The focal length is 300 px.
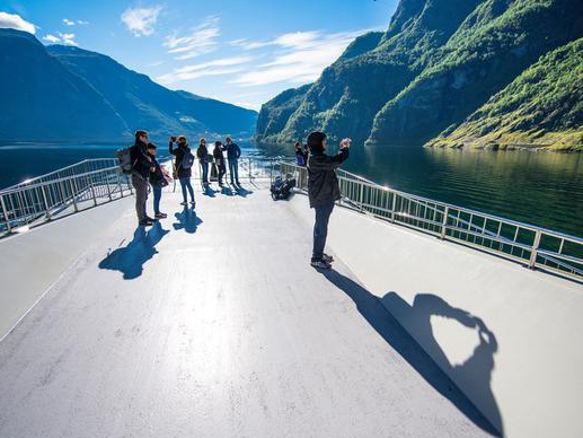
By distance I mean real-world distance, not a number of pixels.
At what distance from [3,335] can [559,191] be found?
4481 cm

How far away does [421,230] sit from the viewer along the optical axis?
5212mm

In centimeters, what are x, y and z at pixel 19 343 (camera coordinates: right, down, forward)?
(-310, 142, 365)

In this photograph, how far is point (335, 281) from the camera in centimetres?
500

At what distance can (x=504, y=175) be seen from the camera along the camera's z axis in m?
43.9

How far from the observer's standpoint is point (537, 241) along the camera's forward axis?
327 centimetres

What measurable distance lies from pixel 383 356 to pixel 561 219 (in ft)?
95.6

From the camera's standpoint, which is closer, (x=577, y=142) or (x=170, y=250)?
(x=170, y=250)

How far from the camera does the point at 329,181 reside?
188 inches

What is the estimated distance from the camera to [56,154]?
266 ft

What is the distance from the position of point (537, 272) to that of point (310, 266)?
332cm

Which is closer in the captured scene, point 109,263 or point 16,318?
point 16,318

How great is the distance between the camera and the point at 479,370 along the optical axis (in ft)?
9.43

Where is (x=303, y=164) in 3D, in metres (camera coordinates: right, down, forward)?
(0.54, -2.25, 12.40)

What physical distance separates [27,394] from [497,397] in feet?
14.2

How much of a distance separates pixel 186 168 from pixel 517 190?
128ft

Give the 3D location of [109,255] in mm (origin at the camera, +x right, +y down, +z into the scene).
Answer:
(-3477, 702, 6045)

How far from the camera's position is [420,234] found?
4.82m

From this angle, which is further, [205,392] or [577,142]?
[577,142]

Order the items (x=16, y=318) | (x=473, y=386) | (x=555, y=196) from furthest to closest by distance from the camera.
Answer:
(x=555, y=196) → (x=16, y=318) → (x=473, y=386)

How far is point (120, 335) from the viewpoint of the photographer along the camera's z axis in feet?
12.4

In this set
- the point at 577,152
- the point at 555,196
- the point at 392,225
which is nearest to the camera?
the point at 392,225

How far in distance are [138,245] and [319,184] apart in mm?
4205
